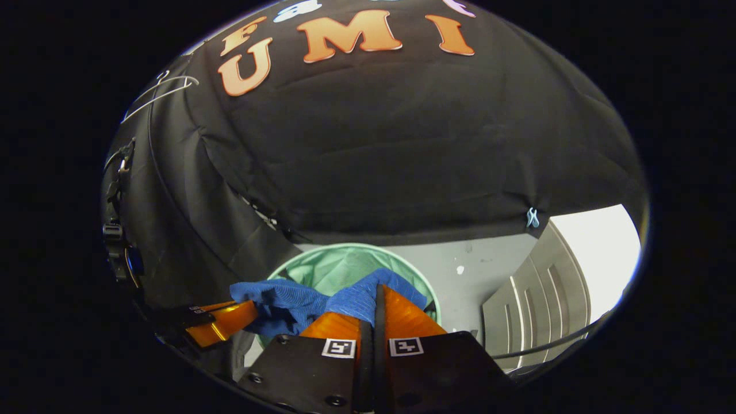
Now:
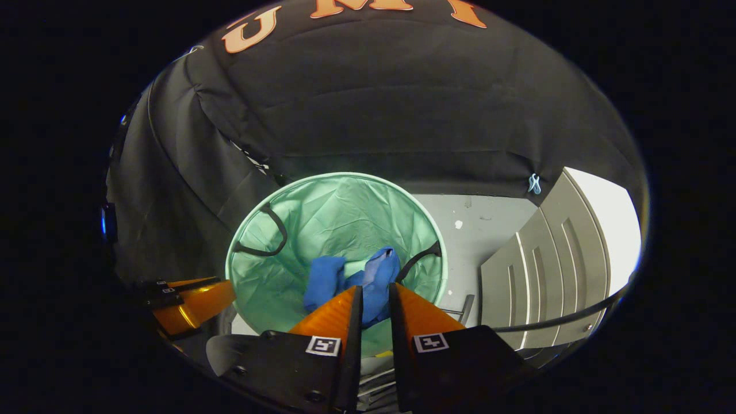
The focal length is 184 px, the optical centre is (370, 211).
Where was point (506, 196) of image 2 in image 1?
[506, 235]
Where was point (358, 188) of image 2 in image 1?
[364, 256]
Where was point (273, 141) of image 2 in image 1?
[280, 197]
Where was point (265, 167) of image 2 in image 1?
[274, 221]
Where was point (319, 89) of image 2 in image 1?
[322, 150]
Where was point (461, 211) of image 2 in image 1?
[462, 257]
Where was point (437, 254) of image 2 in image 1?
[433, 310]
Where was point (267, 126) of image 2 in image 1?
[274, 182]
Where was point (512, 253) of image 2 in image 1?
[508, 294]
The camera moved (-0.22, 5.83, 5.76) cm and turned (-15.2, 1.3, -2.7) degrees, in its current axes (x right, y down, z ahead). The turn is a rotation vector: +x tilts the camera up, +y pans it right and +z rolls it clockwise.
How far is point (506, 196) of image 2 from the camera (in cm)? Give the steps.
Same point in image 1: (506, 235)
Lens distortion: too large to triangulate
Depth: about 82.4 cm
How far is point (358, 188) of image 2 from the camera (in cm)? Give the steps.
Same point in image 1: (364, 256)
Lens distortion: too large to triangulate
Depth: about 38.2 cm
